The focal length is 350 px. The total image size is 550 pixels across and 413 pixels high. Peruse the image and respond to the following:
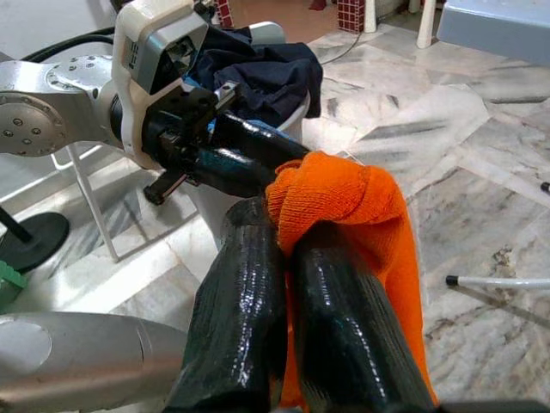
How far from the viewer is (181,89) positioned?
0.750 feet

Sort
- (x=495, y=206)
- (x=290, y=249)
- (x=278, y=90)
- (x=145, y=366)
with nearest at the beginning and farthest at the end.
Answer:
1. (x=290, y=249)
2. (x=145, y=366)
3. (x=278, y=90)
4. (x=495, y=206)

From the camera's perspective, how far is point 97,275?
1204mm

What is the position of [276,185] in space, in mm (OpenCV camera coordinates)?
(0, -4, 80)

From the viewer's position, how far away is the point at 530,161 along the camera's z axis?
46.06 inches

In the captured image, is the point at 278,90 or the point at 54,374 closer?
the point at 54,374

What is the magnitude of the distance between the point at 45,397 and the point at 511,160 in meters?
1.383

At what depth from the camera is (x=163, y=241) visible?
4.121 feet

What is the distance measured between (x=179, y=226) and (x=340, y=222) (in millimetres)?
1278

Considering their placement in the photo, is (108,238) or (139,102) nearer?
(139,102)

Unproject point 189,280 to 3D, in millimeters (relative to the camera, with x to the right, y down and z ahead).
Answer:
(-273, 250, 1114)

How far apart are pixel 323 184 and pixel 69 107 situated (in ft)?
0.792

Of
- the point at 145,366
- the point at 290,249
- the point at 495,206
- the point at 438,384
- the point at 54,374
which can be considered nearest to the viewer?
the point at 290,249

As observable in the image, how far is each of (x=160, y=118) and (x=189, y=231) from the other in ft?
3.585

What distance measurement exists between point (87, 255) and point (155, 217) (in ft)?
0.913

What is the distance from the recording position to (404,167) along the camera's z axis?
4.167ft

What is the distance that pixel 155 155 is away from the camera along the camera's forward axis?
0.223 metres

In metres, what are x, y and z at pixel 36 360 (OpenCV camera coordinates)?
(-0.189, 0.125, 0.276)

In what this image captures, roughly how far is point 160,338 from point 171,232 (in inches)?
36.34

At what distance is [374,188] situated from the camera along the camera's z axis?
78 millimetres

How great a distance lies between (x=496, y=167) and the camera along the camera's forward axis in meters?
1.179

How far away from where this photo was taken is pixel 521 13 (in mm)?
403
